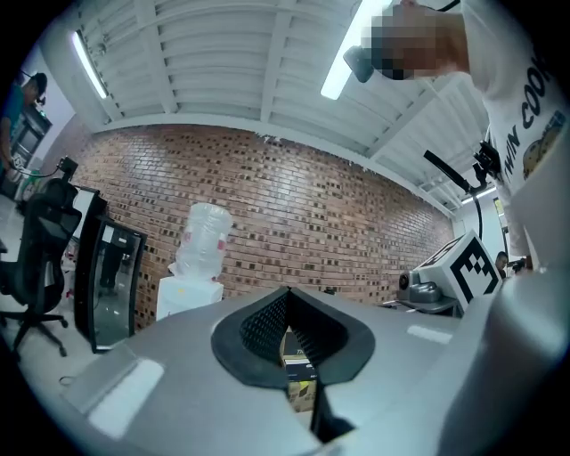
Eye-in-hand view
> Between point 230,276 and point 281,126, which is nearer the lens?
point 230,276
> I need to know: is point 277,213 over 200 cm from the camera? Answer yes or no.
No.
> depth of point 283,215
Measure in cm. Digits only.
116.1
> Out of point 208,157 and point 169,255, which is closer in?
point 169,255
